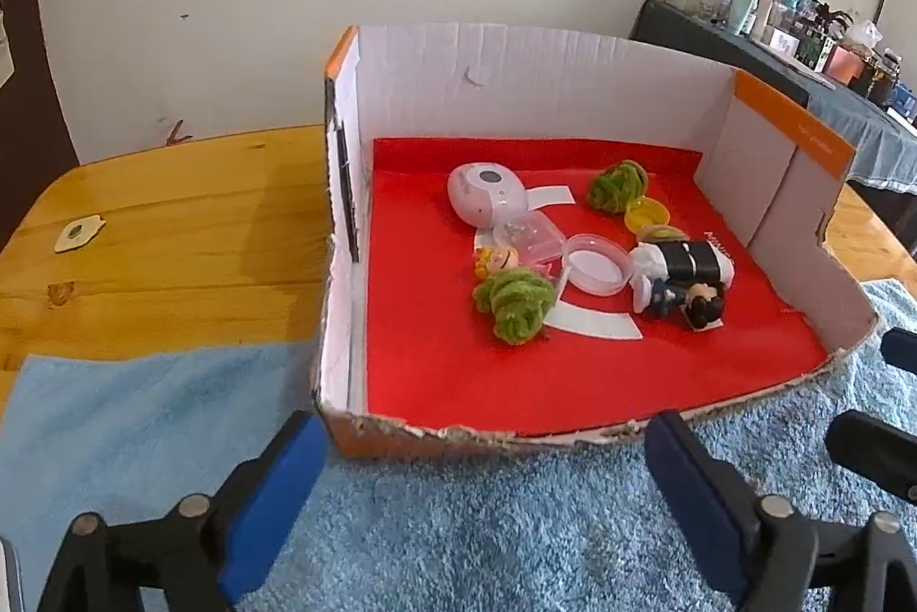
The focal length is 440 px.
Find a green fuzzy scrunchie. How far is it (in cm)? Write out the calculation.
Location: (517, 297)
Opposite edges: (498, 272), (538, 332)
Apparent size = sqrt((538 - 498)^2 + (332 - 272)^2) = 72 px
Real size: about 3.3 cm
Depth = focal length * real size / apparent size = 440 * 3.3 / 72 = 20.2 cm
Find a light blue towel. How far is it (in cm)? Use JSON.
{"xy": [533, 592], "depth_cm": 13.3}
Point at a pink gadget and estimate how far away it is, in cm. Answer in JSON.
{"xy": [485, 193], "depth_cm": 24.8}
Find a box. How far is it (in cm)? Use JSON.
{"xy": [769, 170], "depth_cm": 25.3}
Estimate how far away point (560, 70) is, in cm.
26.3
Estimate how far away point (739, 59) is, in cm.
76.5
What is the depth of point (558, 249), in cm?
24.1
